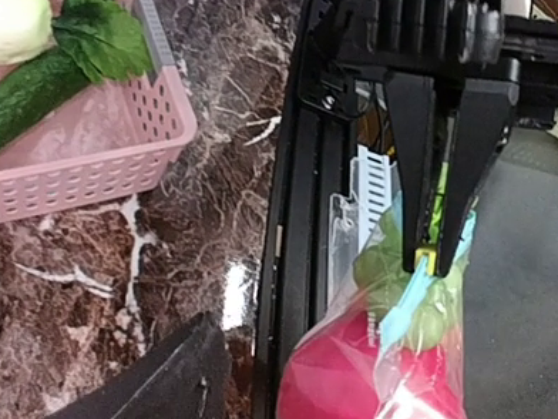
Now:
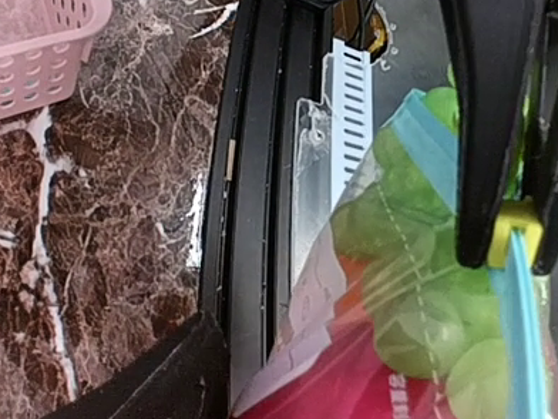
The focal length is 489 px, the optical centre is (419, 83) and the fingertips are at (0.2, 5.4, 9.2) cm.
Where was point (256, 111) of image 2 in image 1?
[298, 204]
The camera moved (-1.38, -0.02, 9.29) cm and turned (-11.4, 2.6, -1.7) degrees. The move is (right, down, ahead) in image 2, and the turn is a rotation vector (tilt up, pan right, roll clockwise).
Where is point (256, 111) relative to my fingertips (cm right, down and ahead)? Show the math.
Match in image 1: (298, 204)
Lens distortion: small
Corrected for the turn = (298, 204) rotated by (11.4, -2.6, 1.7) degrees = (276, 101)
Parallax in x = 276 - 256 = 20 px
Pixels from centre = 276 - 419 = -143 px
Depth = (focal length * move right - pixels from centre * move ahead) / parallax = (489 * (-1.38) - (-143) * 9.29) / 20 = (-674.82 - (-1328.47)) / 20 = 653.65 / 20 = 32.7 cm
Right of the camera: about -11.3 cm
Down from the camera: about 2.0 cm
Offset = (right, down, depth) - fingertips = (-11.3, 2.0, 32.7) - (0.2, 5.4, 9.2) = (-11.5, -3.4, 23.5) cm
Between the fingers? no
